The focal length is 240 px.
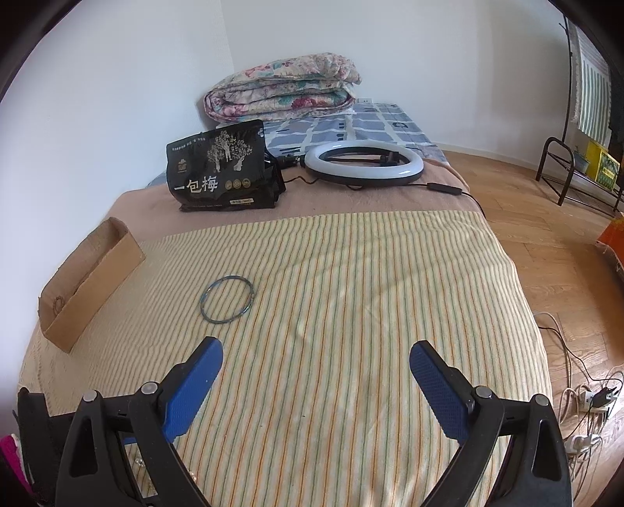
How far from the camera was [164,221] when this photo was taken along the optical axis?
0.44 metres

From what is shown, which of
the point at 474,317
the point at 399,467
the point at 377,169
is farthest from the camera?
the point at 377,169

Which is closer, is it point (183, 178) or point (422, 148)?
point (183, 178)

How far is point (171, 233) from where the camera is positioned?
0.40m

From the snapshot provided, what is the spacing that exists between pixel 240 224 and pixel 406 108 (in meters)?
1.45

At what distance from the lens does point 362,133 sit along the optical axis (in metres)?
0.68

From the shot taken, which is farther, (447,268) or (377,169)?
(377,169)

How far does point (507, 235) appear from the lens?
738 millimetres

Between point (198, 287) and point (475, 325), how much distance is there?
33.3 centimetres

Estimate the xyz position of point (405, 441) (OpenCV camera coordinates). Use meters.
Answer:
(0.074, 0.137, 0.148)

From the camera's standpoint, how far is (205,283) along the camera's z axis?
292 millimetres

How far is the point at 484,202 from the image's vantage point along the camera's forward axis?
899 millimetres

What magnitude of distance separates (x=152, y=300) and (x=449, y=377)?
34.9cm

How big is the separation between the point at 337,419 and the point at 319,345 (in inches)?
2.87

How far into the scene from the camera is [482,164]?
1186mm

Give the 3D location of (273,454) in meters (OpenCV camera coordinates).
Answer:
(-0.033, 0.152, 0.155)

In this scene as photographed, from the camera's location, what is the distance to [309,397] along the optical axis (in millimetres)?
187
